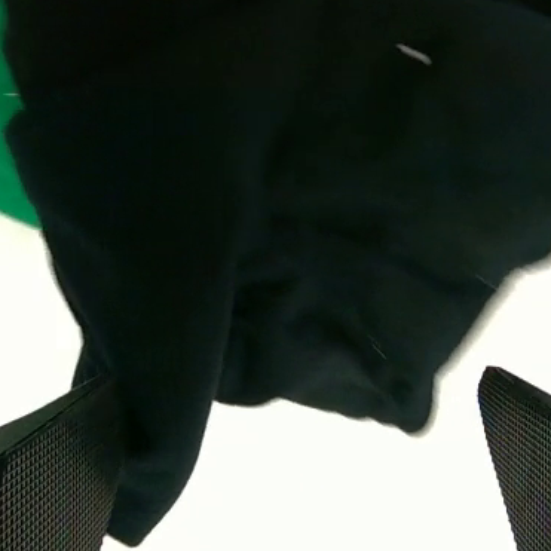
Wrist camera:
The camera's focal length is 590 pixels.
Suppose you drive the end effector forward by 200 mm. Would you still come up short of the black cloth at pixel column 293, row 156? no
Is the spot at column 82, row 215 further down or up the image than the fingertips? up
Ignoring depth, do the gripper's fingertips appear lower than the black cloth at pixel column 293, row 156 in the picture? yes
